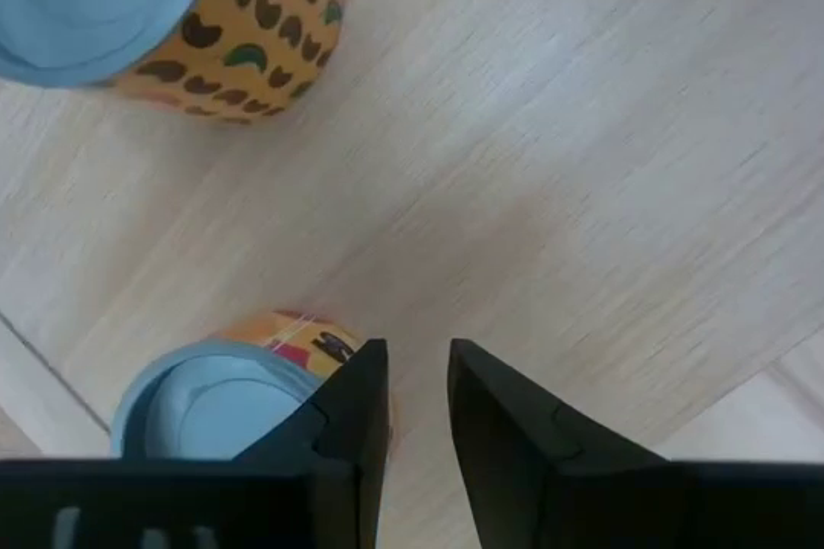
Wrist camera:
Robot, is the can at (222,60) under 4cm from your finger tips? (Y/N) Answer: N.
